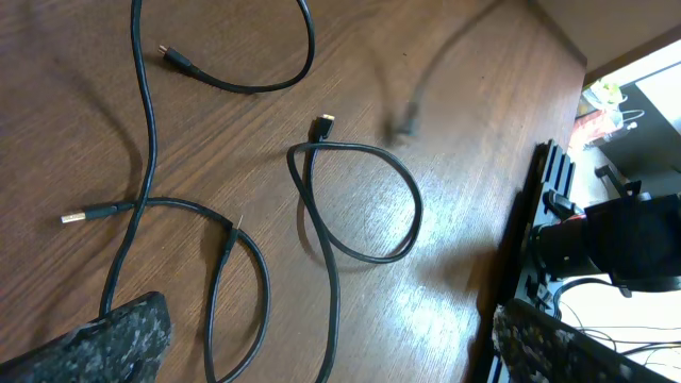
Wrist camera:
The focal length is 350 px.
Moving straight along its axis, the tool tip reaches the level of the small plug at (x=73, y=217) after 13 centimeters.
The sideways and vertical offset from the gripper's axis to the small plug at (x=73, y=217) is 18 centimeters left and 5 centimeters down.
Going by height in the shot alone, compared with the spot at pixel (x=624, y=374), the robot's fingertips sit higher.
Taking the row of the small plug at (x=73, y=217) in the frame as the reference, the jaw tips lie below it.
